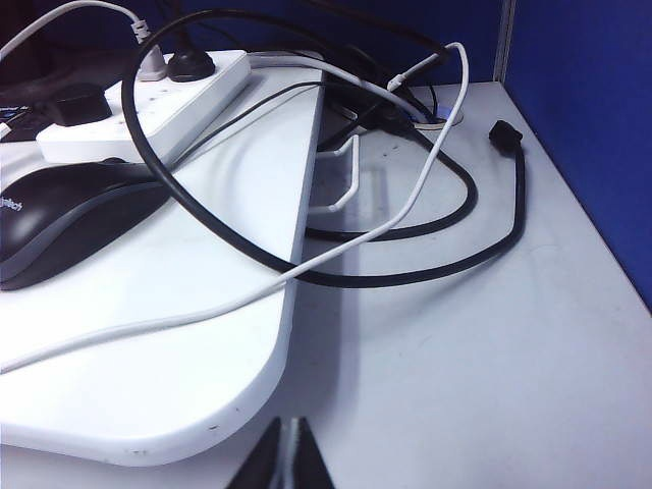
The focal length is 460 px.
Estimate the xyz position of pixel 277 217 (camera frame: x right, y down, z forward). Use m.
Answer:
(-0.030, -0.014, 0.257)

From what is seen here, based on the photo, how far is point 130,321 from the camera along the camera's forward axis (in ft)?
0.673

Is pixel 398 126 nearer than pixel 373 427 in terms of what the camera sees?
No

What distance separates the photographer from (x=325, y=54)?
47.8 centimetres

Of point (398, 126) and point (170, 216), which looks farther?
point (398, 126)

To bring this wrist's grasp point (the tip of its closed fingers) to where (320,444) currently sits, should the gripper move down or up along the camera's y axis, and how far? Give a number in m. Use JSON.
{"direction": "down", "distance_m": 0.055}

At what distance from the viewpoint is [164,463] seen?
16.4cm

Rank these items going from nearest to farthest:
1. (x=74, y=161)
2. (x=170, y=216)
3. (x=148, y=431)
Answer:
(x=148, y=431), (x=170, y=216), (x=74, y=161)

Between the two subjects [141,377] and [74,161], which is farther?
[74,161]

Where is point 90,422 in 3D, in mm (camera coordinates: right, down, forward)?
(-87, 64, 167)

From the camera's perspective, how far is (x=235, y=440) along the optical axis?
0.216 metres

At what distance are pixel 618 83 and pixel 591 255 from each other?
0.109 meters

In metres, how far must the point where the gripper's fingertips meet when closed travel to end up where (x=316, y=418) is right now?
0.134

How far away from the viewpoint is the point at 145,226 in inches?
10.23

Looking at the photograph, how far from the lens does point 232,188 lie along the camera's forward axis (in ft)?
0.937

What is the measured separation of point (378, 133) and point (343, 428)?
0.316m

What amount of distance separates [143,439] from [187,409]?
17 millimetres

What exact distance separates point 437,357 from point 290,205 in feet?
0.380

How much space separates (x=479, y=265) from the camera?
300mm

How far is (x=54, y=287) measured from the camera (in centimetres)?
22.8

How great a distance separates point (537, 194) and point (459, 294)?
13.6cm

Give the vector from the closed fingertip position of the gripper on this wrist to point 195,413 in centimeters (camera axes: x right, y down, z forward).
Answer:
(-4.0, 2.4, 7.0)

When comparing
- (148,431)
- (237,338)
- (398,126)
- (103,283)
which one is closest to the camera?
(148,431)

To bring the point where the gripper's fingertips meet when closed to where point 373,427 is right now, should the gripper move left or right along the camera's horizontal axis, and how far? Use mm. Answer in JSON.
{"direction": "right", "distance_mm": 28}

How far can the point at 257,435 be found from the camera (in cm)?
21.7

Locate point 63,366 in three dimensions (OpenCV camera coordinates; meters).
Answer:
(-0.109, 0.050, 0.189)

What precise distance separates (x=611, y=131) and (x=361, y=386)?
233mm
